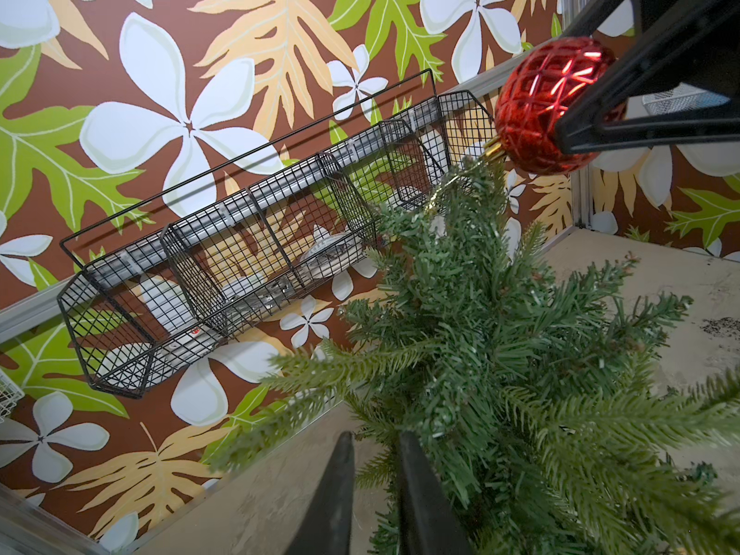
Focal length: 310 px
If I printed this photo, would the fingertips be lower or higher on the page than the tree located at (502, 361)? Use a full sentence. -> In the photo, the fingertips appear lower than the tree located at (502, 361).
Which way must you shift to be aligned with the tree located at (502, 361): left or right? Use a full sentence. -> To line up with the tree located at (502, 361), the gripper must shift right.
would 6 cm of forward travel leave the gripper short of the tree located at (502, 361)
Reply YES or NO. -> YES
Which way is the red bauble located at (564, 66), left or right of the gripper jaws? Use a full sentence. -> Measured against the claw, the red bauble located at (564, 66) lies right.
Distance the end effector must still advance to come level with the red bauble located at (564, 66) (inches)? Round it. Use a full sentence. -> The red bauble located at (564, 66) lies ahead of the gripper tips, along the gripper axis, by 3 in.
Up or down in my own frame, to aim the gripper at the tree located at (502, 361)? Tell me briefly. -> It's down in the gripper's frame.
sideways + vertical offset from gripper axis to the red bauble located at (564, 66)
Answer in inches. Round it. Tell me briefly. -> You'd move 3 in right and 4 in up.
